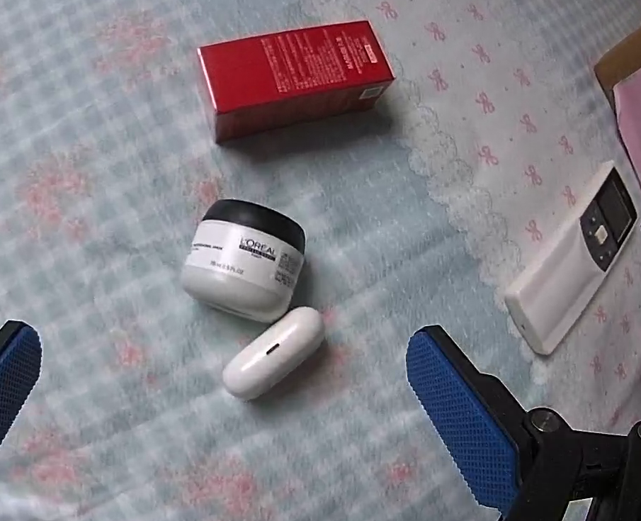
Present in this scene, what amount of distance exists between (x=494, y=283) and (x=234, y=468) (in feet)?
0.64

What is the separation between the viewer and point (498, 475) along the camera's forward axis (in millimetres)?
75

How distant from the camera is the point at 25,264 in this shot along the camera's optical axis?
20.6 cm

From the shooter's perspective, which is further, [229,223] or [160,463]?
[160,463]

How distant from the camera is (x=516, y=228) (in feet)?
0.92

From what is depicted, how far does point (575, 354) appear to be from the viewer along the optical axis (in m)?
0.28

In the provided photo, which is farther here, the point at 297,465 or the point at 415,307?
the point at 415,307

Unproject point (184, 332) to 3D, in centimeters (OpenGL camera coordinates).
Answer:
(-7.2, -4.0, -22.6)

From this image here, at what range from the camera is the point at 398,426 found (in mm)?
248

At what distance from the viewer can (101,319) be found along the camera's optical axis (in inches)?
8.45

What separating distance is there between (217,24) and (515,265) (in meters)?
0.25

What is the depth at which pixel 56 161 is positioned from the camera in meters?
0.21

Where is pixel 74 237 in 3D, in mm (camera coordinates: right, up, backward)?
(-135, 10, -214)

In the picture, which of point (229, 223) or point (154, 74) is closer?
point (229, 223)

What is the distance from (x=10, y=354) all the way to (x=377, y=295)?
0.652 feet

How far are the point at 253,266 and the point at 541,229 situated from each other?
0.21 meters

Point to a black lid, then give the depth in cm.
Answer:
[257,215], 19.8 cm

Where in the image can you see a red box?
(295, 78)

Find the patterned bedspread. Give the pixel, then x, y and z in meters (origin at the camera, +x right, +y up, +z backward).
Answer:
(13, 166), at (-0.180, 0.052, -0.207)

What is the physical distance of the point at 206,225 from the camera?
20.1 cm

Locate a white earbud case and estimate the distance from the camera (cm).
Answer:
(273, 361), 19.9 cm
